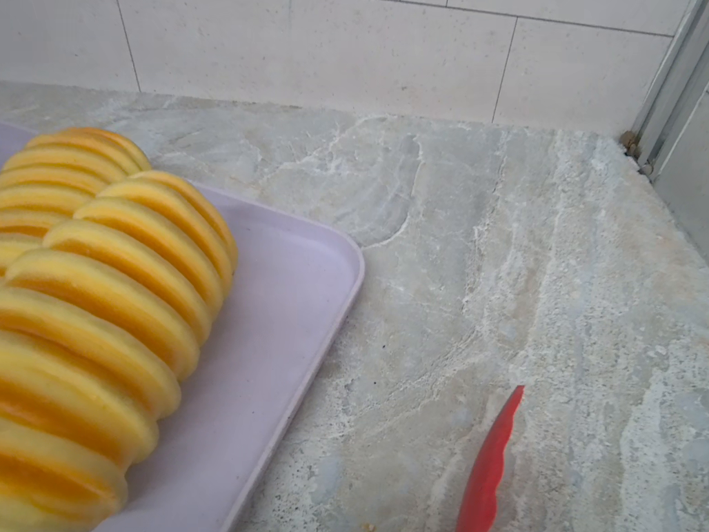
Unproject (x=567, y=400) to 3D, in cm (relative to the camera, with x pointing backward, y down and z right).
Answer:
(-20.9, 6.2, 10.4)

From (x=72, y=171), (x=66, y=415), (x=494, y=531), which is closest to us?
(x=66, y=415)

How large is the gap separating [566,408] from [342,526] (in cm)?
11.7

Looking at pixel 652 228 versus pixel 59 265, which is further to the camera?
pixel 652 228

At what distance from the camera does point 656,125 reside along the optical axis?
423mm

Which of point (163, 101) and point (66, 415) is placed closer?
point (66, 415)

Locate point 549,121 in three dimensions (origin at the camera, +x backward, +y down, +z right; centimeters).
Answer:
(-44.8, -12.6, 18.9)

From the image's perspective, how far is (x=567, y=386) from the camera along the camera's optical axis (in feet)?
0.708

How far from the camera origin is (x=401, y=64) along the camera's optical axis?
0.419 m

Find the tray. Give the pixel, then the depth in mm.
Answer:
[283, 316], 237 mm

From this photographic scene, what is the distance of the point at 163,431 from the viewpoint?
0.624 ft

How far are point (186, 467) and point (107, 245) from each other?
0.270 ft

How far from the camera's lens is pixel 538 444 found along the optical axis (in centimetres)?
19.2

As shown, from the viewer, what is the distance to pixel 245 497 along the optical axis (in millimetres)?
160

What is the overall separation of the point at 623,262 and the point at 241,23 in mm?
334

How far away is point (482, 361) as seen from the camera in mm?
225

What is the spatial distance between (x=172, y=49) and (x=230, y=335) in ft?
0.923

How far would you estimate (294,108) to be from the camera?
1.332 ft
